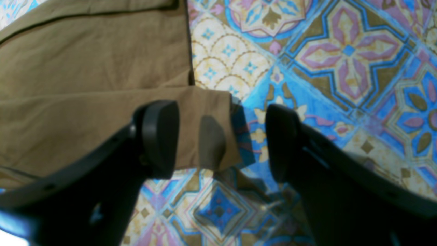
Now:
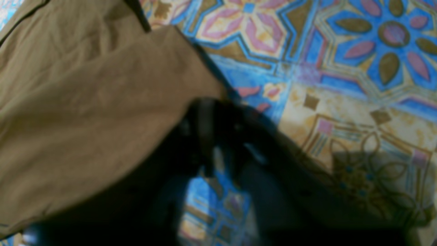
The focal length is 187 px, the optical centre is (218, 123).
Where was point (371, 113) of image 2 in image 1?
[402, 169]
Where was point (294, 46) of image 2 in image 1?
[372, 100]
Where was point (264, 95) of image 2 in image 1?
[334, 130]
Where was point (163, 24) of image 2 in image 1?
[268, 33]
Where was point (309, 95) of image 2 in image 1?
[368, 142]
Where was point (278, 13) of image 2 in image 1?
[370, 66]
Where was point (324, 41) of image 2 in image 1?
[395, 106]
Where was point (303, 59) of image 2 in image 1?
[375, 113]
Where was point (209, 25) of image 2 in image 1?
[309, 52]
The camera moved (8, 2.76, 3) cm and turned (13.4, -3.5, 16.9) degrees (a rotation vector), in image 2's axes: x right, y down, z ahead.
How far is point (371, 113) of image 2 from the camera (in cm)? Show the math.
Match in image 1: (402, 169)
Lens distortion: small
With the camera's turn undone = (402, 169) rotated by (-13.4, 3.5, -16.9) degrees = (450, 156)
Shift in x = 450 - 371 = 79 px
Pixels from centre = 450 - 218 = 232 px
Depth = (focal length × move right - pixels from centre × move ahead) / shift = (187 × 8 - 232 × 3) / 79 = (1496 - 696) / 79 = 800 / 79 = 10.1 cm
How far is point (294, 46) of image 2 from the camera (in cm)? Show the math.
Match in image 1: (372, 100)
Lens distortion: small
With the camera's turn undone = (372, 100) rotated by (-13.4, 3.5, -16.9) degrees = (380, 97)
Shift in x = 380 - 294 = 86 px
Pixels from centre = 380 - 218 = 162 px
Depth = (focal length × move right - pixels from centre × move ahead) / shift = (187 × 8 - 162 × 3) / 86 = (1496 - 486) / 86 = 1010 / 86 = 11.7 cm
